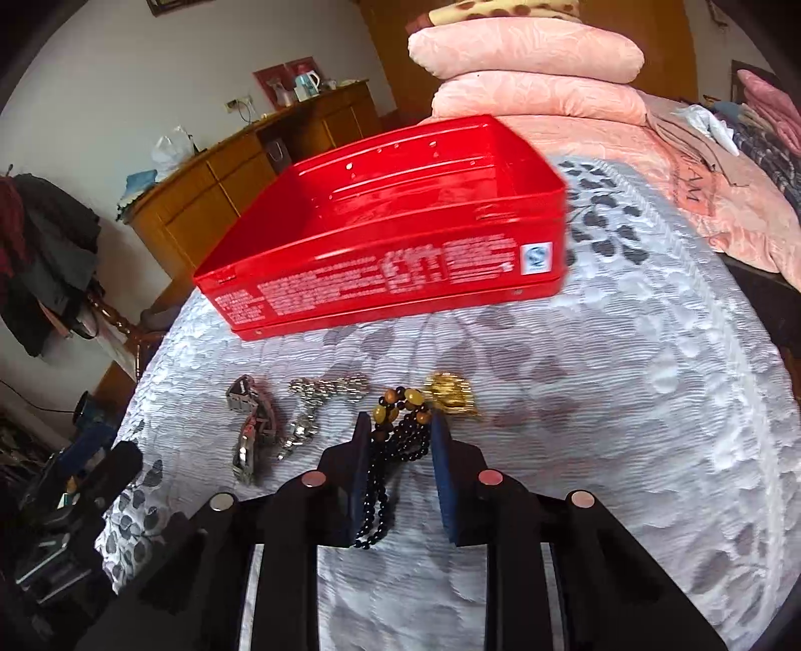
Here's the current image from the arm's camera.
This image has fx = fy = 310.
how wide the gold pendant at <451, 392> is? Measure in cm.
2.3 cm
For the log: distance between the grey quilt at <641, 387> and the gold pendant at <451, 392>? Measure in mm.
97 mm
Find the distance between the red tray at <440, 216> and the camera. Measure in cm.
13.4 cm
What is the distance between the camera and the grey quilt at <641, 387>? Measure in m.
0.115 m
